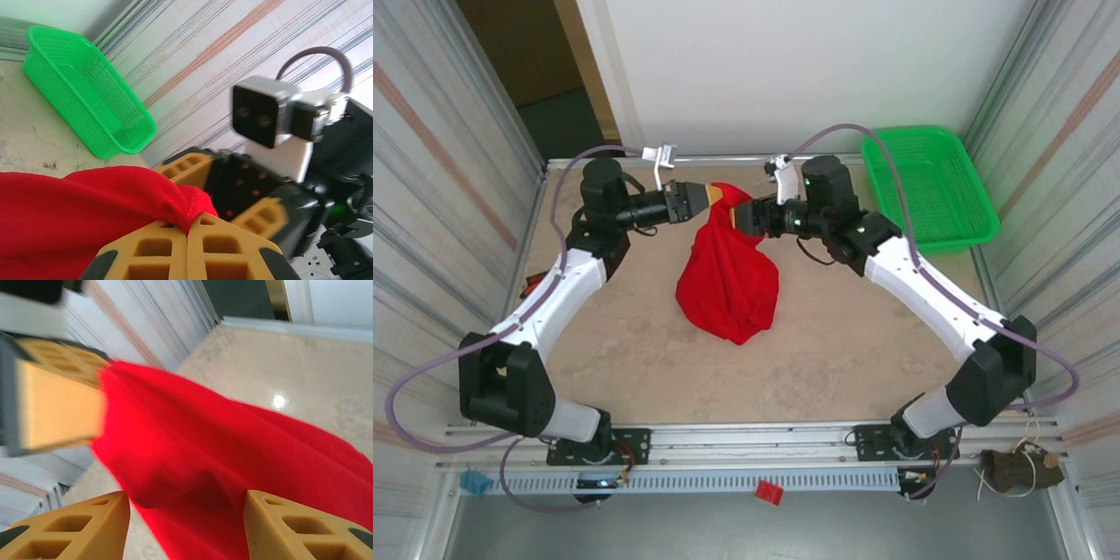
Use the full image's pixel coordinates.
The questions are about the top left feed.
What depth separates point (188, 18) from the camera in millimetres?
702

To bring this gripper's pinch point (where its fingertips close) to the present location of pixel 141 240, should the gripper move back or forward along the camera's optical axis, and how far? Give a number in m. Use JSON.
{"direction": "back", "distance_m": 0.024}

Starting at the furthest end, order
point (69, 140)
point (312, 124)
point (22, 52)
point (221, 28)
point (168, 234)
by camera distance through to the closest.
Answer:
point (221, 28) → point (22, 52) → point (69, 140) → point (312, 124) → point (168, 234)

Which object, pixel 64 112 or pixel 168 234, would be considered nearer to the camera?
pixel 168 234

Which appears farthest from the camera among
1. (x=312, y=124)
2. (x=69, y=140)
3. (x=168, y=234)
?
(x=69, y=140)

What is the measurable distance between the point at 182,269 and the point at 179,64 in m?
0.740

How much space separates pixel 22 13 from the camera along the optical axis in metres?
0.562

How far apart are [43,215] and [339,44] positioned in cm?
78.7

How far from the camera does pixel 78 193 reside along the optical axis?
0.332 feet

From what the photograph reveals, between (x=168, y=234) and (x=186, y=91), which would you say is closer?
(x=168, y=234)

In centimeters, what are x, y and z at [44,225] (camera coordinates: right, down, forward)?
(-6.6, 4.1, 10.7)

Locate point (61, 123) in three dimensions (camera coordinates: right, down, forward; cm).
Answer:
(-29.8, -3.7, 54.8)

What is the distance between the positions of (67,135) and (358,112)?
0.557 meters

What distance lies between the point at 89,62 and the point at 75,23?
0.419 feet

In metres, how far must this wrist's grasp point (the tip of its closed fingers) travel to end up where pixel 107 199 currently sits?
0.035

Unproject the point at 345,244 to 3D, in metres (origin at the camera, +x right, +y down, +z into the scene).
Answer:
(0.302, 0.199, 0.421)

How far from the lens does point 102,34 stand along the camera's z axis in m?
0.757

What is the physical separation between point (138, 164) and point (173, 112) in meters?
0.211

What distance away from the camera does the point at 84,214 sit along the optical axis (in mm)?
103

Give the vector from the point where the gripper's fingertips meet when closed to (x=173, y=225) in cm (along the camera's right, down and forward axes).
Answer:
(-0.5, -0.4, -1.5)

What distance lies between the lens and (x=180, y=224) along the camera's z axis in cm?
7.4

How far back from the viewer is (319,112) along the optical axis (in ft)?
0.440

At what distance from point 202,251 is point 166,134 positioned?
29.43 inches

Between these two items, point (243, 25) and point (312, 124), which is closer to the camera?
point (312, 124)

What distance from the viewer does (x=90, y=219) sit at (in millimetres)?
103

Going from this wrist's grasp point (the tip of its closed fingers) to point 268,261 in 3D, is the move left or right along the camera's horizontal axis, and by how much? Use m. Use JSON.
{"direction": "right", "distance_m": 0.020}

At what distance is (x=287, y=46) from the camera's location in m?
0.662
